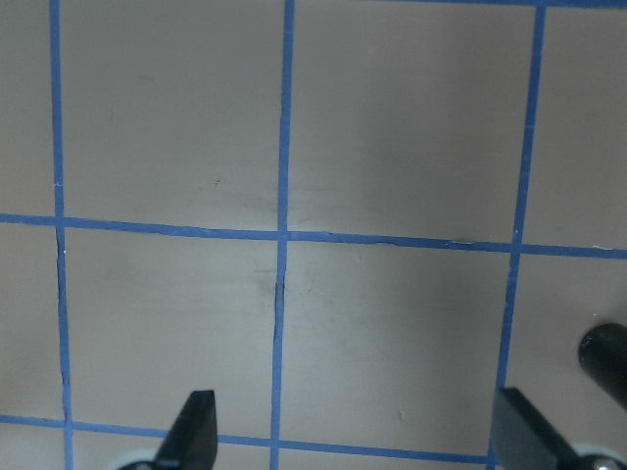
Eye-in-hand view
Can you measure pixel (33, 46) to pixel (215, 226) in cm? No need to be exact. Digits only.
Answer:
26
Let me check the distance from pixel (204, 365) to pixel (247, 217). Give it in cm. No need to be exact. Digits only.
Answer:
17
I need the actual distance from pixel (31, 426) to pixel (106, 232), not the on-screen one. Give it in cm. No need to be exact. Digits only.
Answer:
25
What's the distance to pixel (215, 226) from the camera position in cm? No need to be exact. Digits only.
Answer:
48
